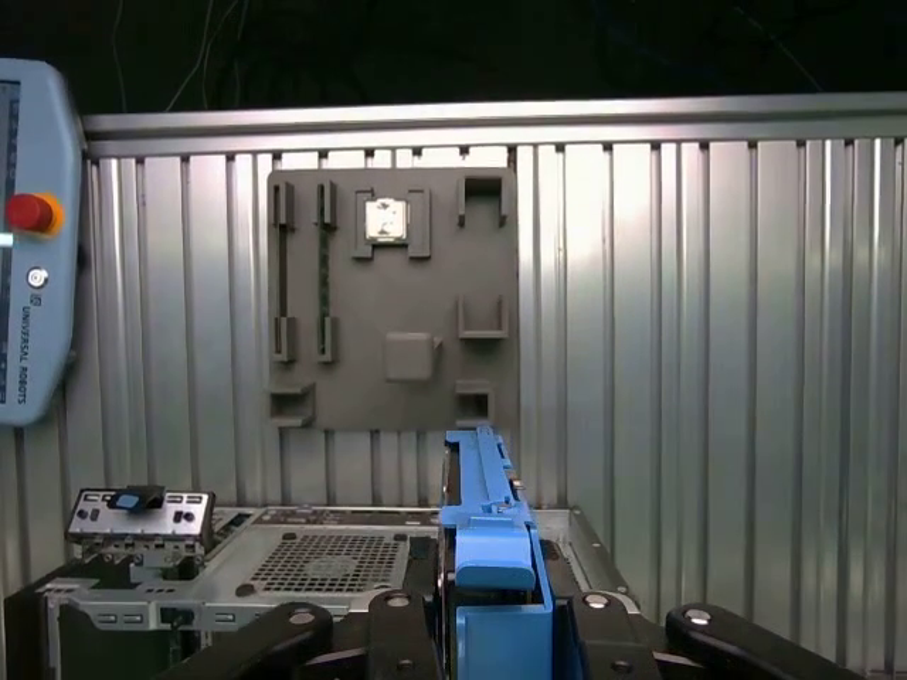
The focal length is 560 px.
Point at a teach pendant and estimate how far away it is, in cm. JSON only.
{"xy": [30, 242], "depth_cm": 44.5}
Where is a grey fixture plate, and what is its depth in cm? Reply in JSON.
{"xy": [389, 306], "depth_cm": 46.7}
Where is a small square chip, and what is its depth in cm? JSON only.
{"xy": [386, 218], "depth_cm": 45.2}
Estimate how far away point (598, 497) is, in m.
0.477
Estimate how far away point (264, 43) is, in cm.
129.9
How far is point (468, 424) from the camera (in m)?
0.433
